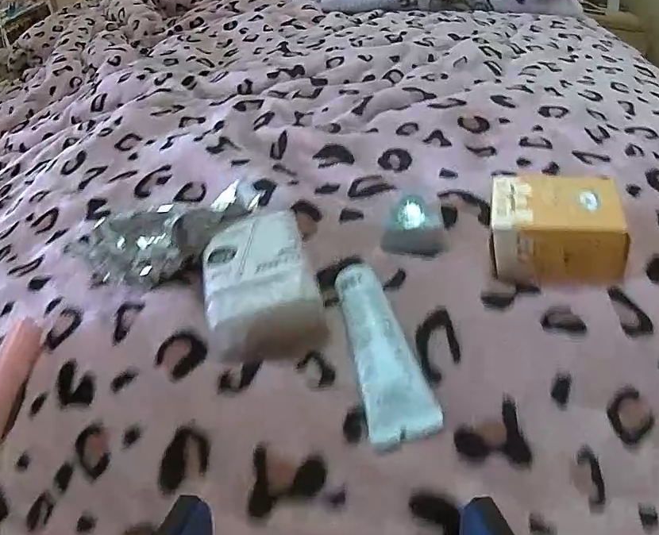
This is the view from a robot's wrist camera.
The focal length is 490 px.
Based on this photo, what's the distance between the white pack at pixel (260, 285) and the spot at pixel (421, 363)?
9.5 centimeters
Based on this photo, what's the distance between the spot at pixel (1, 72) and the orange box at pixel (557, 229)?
190.0 centimeters
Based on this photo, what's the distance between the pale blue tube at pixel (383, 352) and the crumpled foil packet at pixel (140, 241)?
17.2 centimeters
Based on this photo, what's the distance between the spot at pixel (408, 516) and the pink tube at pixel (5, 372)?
26.5 centimeters
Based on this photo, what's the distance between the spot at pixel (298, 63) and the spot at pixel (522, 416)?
51.4 centimeters
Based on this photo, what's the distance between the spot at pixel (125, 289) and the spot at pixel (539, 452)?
28.2 centimeters
